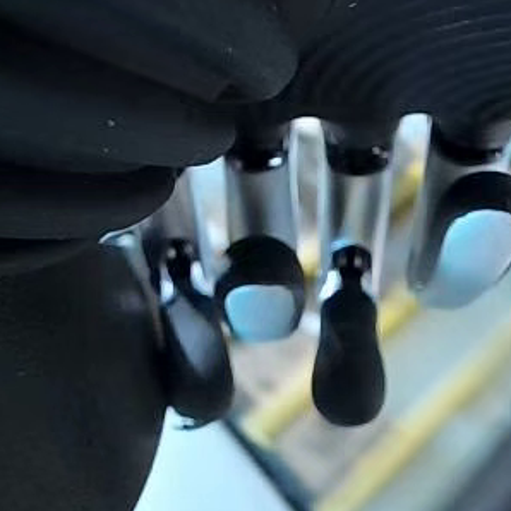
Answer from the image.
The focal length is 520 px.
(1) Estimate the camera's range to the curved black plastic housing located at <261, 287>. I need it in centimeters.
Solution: I'd estimate 11.3 cm.
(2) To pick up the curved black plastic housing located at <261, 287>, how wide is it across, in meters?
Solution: The curved black plastic housing located at <261, 287>: about 0.020 m.
